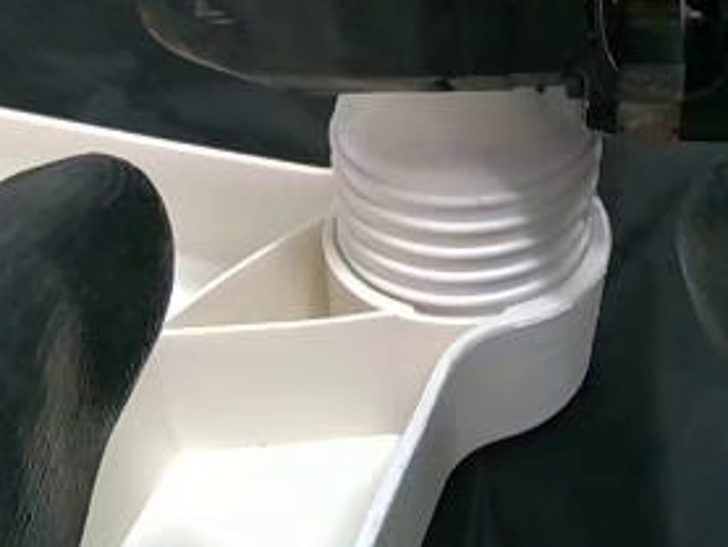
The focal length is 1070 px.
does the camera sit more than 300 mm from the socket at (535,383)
Nope.
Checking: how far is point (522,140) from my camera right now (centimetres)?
Around 16.5 cm.
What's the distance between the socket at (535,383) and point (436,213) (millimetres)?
Around 40 mm.
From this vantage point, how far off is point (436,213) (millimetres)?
Around 176 mm.
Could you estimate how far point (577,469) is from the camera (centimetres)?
Around 19.9 cm.
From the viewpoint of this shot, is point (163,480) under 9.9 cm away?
Nope.
